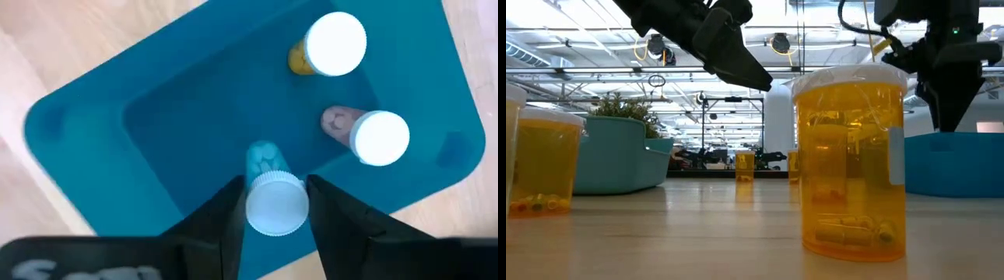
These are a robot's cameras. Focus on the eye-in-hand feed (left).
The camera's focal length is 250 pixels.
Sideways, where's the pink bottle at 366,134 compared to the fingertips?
4 centimetres to the right
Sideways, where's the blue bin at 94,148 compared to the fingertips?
10 centimetres to the left
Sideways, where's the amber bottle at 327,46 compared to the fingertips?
2 centimetres to the right
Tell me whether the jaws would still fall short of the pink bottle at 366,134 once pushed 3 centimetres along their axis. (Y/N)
N
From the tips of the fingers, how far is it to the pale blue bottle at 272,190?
1 centimetre
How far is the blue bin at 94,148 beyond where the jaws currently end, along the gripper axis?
4 centimetres
